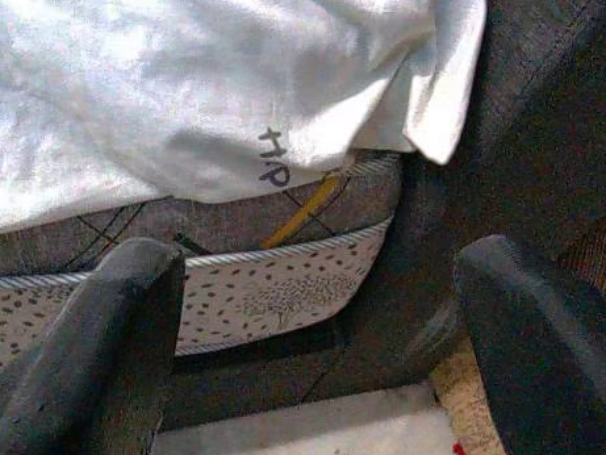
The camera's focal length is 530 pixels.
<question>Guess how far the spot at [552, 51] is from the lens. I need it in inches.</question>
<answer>12.5 in</answer>
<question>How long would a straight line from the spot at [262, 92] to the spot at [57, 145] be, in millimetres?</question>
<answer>119 mm</answer>
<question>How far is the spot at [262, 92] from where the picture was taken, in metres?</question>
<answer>0.307 m</answer>
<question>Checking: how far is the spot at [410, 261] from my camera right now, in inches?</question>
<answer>18.5 in</answer>
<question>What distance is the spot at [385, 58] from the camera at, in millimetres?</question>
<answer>326 mm</answer>
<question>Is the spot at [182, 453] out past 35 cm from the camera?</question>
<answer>yep</answer>
